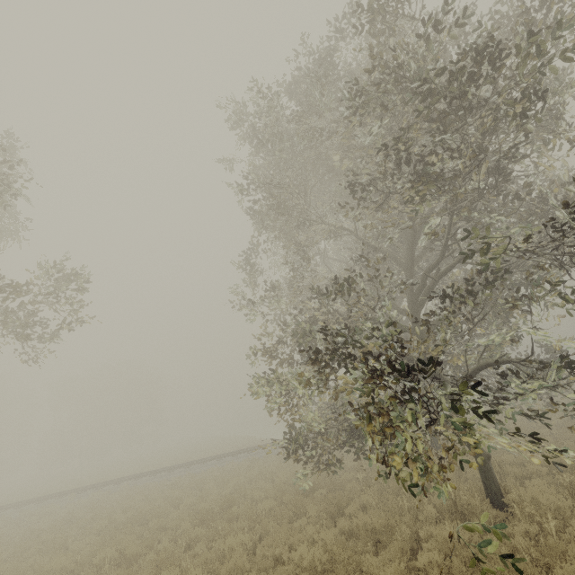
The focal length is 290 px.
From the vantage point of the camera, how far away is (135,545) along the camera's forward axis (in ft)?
29.2

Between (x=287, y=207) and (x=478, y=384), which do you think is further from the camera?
(x=287, y=207)

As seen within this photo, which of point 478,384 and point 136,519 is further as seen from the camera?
point 136,519

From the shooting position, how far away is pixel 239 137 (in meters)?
10.9

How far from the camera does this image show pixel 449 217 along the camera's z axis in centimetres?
745

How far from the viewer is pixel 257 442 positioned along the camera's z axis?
33.0 meters

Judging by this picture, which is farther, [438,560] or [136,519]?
[136,519]

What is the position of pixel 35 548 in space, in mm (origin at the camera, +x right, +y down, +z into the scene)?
(-10135, 10497, 11562)

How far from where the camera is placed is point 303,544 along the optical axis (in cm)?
753

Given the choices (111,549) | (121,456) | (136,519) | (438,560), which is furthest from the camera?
(121,456)

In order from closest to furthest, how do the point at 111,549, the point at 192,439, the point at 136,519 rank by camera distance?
1. the point at 111,549
2. the point at 136,519
3. the point at 192,439

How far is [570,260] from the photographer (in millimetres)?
5504

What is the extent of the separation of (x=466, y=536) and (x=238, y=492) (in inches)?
409

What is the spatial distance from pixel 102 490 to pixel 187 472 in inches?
227

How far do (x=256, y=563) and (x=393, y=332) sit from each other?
21.9ft

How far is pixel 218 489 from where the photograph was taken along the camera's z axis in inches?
605

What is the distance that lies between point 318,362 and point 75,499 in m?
23.9

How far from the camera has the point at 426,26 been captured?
4.97 metres
